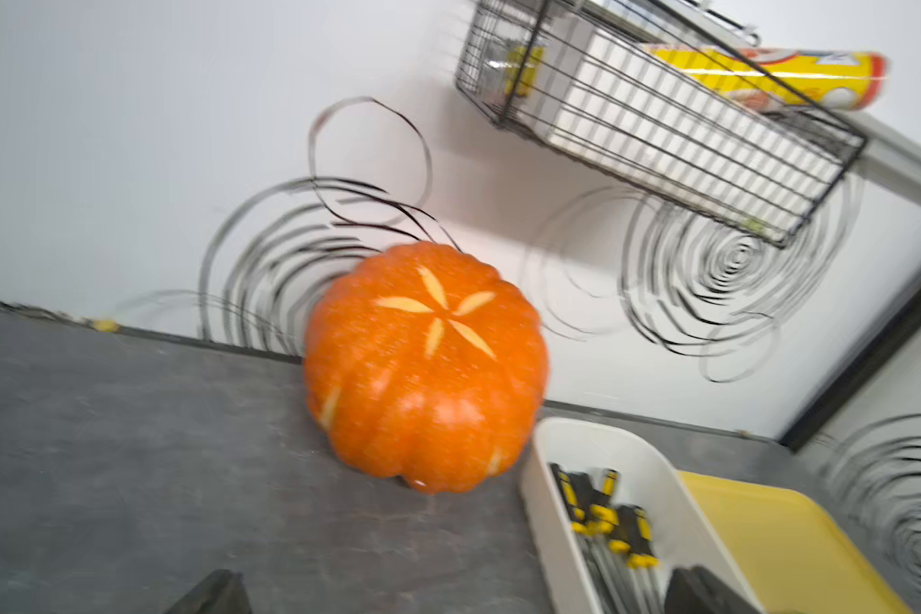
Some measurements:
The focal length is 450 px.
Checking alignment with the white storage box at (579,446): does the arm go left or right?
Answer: right
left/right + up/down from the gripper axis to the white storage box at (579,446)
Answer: Right 0.134 m and down 0.237 m
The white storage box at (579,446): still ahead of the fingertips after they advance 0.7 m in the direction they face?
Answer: No
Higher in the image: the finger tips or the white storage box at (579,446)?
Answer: The white storage box at (579,446)
